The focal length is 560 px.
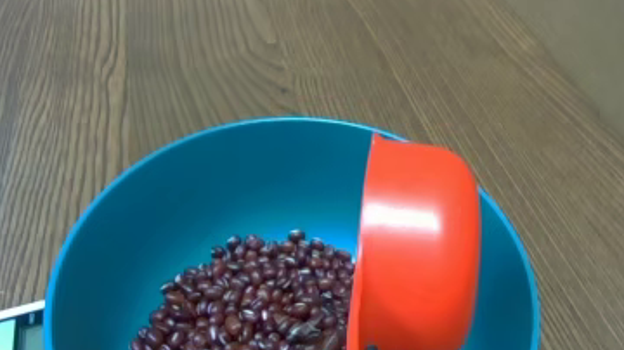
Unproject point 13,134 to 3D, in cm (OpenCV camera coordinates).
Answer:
(-19.5, -2.6, 39.5)

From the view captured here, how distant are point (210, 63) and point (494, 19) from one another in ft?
0.947

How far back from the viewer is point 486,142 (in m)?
0.419

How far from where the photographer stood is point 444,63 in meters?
0.497

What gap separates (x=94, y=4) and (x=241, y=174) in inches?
13.40

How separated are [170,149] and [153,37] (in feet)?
0.930

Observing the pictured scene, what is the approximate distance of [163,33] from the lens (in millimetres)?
497

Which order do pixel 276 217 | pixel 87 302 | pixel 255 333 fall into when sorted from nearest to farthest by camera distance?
pixel 87 302 → pixel 255 333 → pixel 276 217

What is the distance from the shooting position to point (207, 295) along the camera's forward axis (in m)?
0.244

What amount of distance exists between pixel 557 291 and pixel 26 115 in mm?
368

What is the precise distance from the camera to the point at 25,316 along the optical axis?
0.276 m

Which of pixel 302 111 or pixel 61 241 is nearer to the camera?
pixel 61 241

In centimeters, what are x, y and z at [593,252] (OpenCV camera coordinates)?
(18.3, 5.0, 34.5)

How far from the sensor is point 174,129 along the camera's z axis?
408 millimetres

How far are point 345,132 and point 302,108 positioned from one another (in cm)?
18.3

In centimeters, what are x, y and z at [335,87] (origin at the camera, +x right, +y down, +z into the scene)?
(2.0, -7.0, 45.6)

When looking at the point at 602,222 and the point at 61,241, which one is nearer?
the point at 61,241

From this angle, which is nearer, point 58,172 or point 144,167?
point 144,167

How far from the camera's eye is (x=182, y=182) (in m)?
0.247

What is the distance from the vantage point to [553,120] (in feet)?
1.460

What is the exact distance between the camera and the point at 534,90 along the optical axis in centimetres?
47.5

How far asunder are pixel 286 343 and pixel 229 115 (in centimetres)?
23.5

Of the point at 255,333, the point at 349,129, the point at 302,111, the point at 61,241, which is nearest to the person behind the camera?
the point at 255,333
